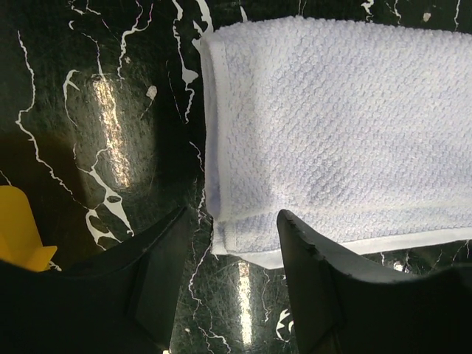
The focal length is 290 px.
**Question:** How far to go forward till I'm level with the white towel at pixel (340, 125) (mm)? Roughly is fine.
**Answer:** 38mm

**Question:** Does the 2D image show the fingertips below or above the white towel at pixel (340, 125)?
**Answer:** below

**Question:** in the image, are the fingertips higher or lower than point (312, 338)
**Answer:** higher

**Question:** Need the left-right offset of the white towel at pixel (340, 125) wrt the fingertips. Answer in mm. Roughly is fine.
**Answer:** 56mm to the right

